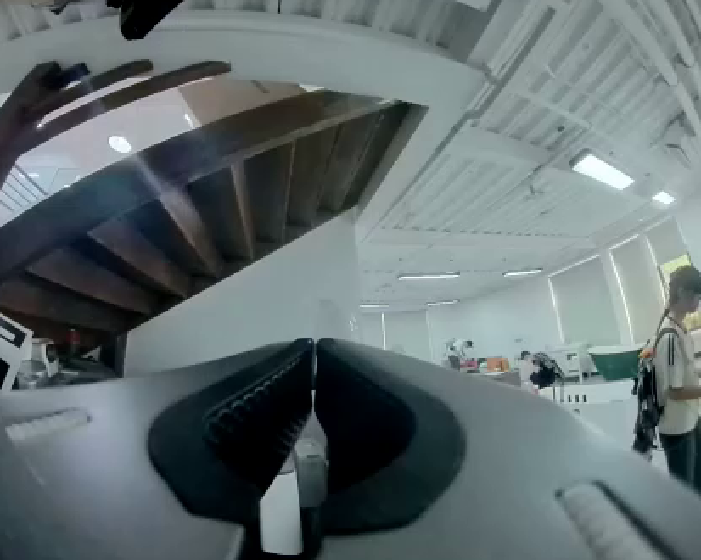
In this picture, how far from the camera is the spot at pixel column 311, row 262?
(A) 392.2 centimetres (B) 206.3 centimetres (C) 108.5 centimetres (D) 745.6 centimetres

B

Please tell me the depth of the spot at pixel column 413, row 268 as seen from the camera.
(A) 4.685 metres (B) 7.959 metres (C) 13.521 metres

A

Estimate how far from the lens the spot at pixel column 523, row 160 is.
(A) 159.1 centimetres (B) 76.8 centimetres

A

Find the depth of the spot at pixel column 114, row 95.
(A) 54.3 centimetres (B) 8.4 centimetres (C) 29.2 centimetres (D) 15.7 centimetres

A

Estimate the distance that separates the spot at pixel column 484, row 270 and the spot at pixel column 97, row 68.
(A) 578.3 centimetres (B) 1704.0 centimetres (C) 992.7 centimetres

A

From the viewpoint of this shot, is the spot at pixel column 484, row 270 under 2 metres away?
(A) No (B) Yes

A

